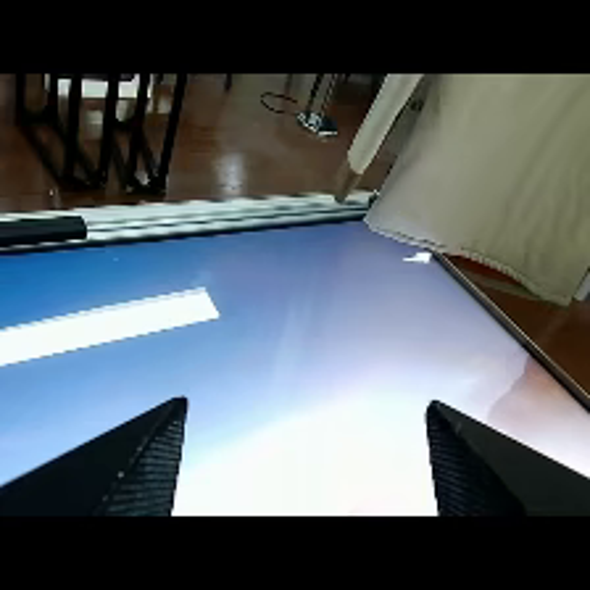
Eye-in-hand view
From the viewpoint of this photo, the spot at pixel (280, 330) is 1.0 metres away.
The distance between the lens and the spot at pixel (301, 119) is 3.3 metres.
Between the spot at pixel (354, 204) and the spot at pixel (351, 130), the object deeper in the scene is the spot at pixel (351, 130).
The distance from the spot at pixel (280, 330) to the spot at pixel (351, 130) is 2.7 metres.
The distance from the camera to the spot at pixel (101, 183) is 2.3 metres.
